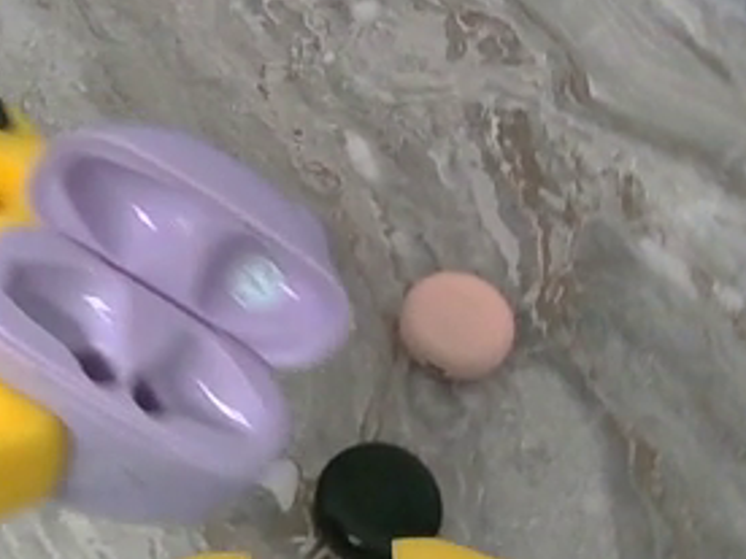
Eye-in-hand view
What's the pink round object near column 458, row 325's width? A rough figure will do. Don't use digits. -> five centimetres
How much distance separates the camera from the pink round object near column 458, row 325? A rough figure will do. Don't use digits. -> forty-five centimetres
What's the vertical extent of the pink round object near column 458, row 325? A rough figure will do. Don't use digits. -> two centimetres
